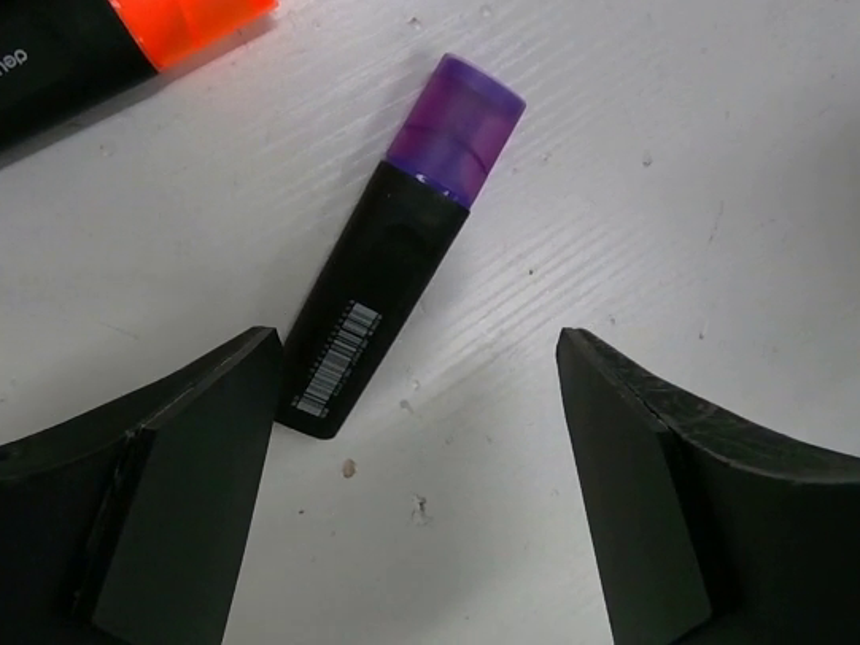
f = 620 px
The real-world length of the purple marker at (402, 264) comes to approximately 105 mm.
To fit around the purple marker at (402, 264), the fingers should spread 25 mm.
